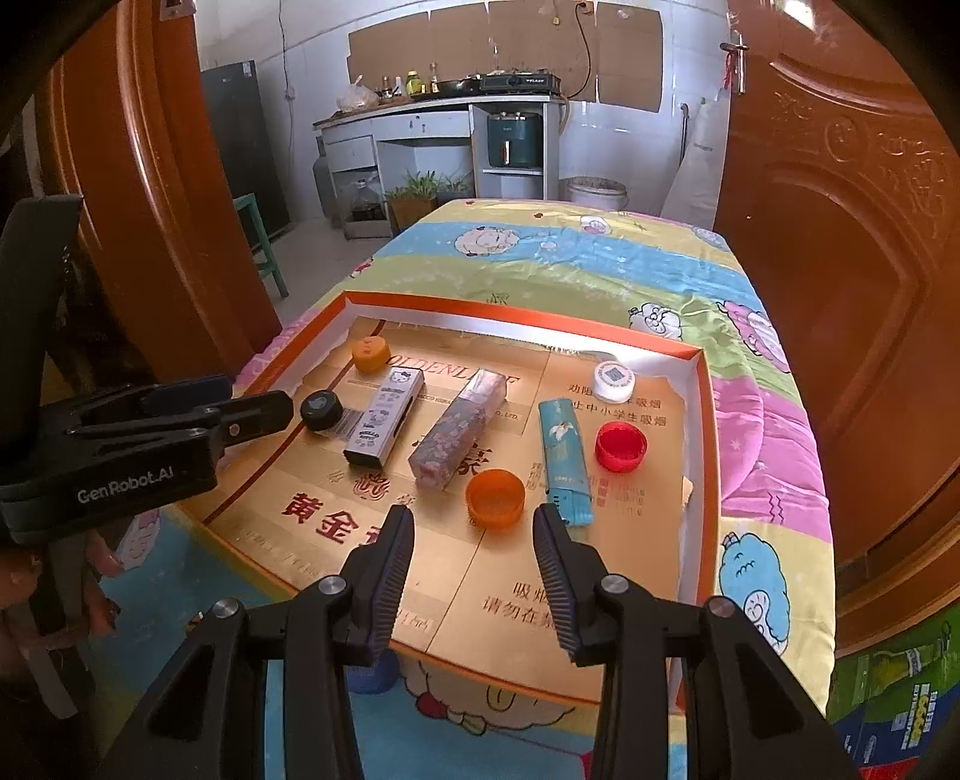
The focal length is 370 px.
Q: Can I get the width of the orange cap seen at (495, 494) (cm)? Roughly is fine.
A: Maybe 3 cm.
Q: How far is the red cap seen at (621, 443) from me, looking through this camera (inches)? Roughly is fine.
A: Roughly 8 in.
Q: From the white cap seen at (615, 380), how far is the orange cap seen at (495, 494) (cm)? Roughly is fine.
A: It comes to 11 cm.
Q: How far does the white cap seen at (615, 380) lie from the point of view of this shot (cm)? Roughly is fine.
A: It's 23 cm away.
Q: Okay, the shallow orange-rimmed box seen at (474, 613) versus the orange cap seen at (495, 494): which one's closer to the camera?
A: The shallow orange-rimmed box is in front.
